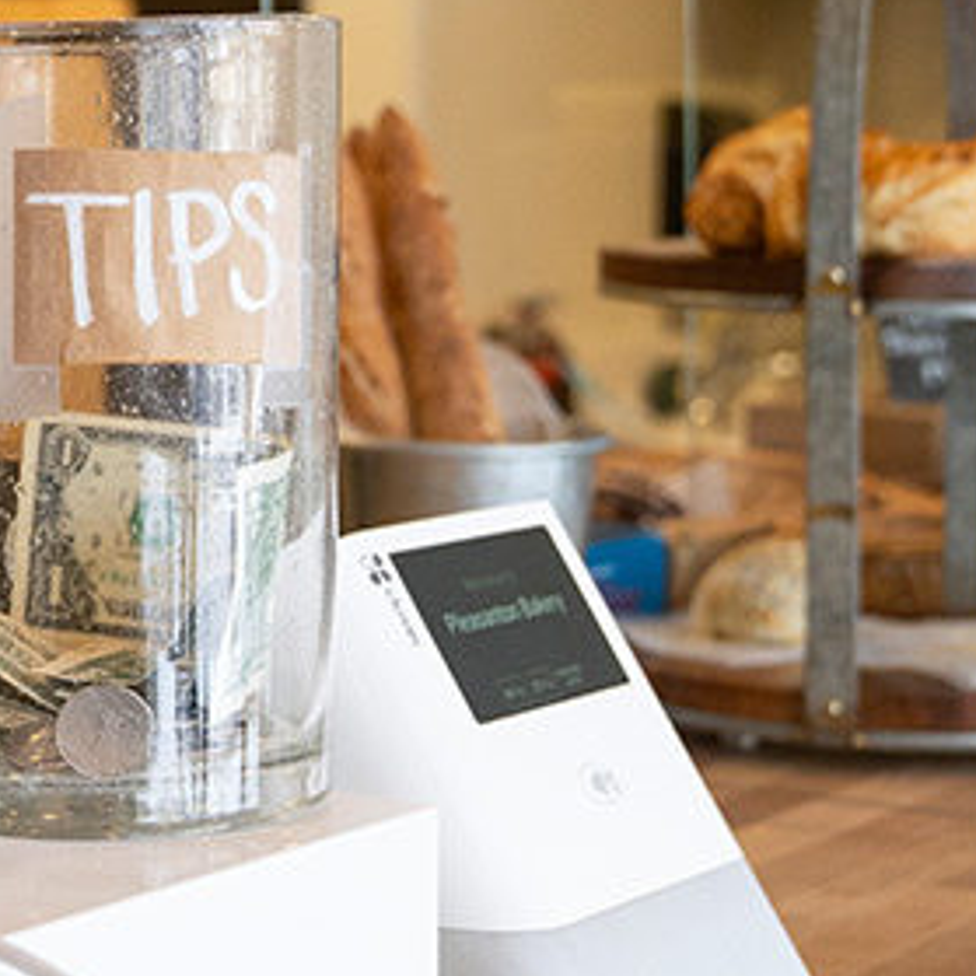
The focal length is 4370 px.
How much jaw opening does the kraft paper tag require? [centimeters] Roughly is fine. 10
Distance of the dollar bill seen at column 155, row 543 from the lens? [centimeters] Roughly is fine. 152
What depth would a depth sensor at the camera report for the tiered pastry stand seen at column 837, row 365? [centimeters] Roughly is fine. 225
